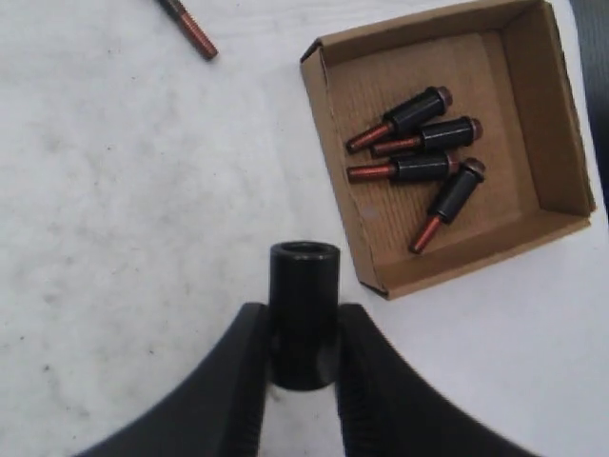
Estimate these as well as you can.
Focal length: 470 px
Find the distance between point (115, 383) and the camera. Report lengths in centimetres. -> 26.3
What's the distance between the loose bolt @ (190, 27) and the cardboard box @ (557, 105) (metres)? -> 0.225
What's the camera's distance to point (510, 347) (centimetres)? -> 33.3
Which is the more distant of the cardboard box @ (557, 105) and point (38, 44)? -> cardboard box @ (557, 105)
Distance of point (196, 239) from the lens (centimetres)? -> 27.3
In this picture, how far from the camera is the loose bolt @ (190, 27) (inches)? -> 10.3
